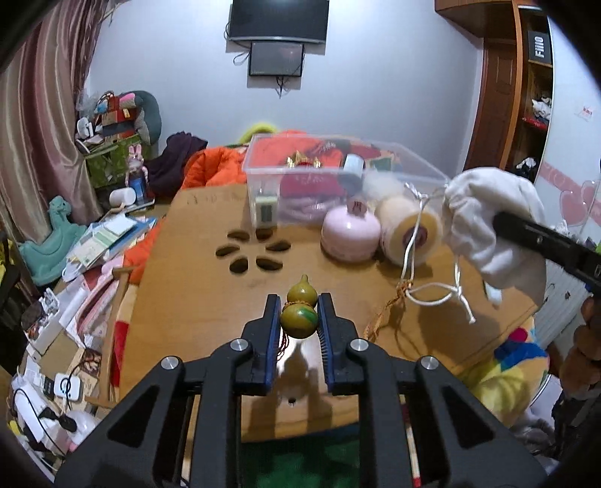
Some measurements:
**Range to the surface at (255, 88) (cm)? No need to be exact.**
146 centimeters

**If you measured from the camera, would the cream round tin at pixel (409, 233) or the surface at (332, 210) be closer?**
The cream round tin at pixel (409, 233)

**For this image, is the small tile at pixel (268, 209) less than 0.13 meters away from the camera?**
No

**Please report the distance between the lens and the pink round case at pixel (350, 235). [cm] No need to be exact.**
21 centimeters

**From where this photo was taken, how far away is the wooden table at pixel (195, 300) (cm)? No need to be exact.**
18 centimeters

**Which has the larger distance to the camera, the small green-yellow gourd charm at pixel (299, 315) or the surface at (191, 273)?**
The surface at (191, 273)

